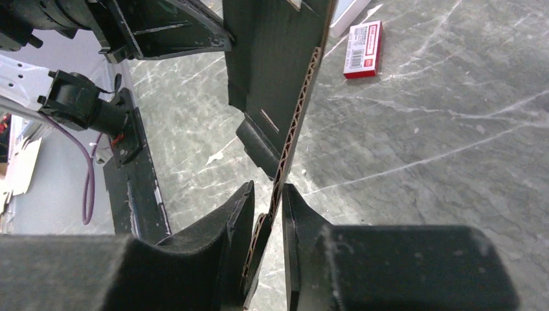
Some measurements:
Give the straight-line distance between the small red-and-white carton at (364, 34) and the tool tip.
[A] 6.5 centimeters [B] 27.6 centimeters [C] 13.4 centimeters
B
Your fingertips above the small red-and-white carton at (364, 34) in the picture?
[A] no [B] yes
A
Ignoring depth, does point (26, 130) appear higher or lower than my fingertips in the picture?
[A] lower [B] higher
B
